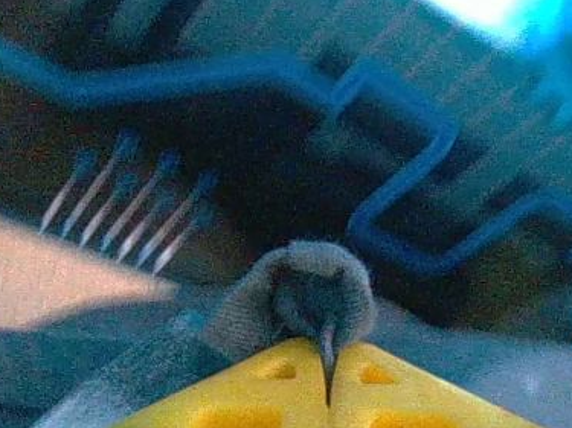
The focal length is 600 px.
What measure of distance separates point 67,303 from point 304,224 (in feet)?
0.695

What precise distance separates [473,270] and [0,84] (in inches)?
18.15

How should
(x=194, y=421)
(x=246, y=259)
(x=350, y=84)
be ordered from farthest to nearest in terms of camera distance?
1. (x=246, y=259)
2. (x=350, y=84)
3. (x=194, y=421)

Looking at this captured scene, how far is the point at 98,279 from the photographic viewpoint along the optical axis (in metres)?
0.539

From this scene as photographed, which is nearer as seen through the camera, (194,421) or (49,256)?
(194,421)

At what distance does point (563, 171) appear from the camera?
506 millimetres

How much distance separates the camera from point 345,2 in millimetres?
387

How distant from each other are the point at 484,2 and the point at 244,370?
37.4 centimetres

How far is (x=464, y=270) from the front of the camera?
60.6cm

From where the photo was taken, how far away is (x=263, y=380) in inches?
3.13

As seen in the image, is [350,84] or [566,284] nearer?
[350,84]

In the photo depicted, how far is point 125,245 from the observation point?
568 mm

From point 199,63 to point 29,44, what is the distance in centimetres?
11.6

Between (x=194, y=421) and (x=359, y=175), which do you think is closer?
(x=194, y=421)

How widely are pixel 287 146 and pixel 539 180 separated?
0.744ft

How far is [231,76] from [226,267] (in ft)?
0.736

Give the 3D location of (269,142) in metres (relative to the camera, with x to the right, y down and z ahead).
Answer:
(-0.013, -0.058, 0.477)

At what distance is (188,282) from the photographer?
0.609 m

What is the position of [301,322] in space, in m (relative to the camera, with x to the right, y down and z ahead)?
(0.002, 0.016, 0.092)

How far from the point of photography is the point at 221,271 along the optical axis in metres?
0.601

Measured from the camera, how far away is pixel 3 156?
48.5 centimetres

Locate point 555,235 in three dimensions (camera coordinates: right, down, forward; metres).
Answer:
(0.264, 0.021, 0.568)

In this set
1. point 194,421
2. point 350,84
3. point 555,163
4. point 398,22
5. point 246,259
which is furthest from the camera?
point 246,259
